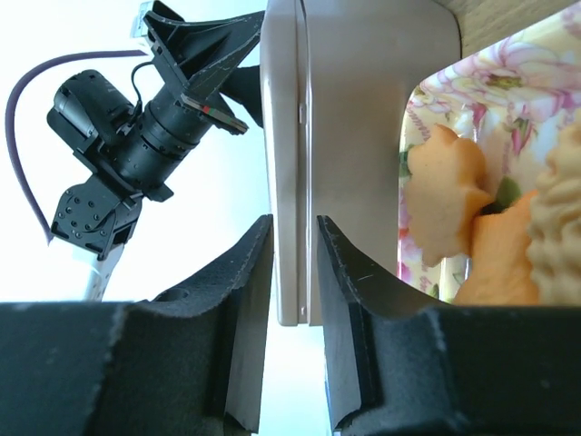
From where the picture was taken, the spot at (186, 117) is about 33.7 cm away.
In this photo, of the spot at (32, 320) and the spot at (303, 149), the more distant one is the spot at (303, 149).
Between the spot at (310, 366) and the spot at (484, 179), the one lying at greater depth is the spot at (310, 366).
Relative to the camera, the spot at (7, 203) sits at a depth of 64.6 cm.
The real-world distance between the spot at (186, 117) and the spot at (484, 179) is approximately 28.3 cm.
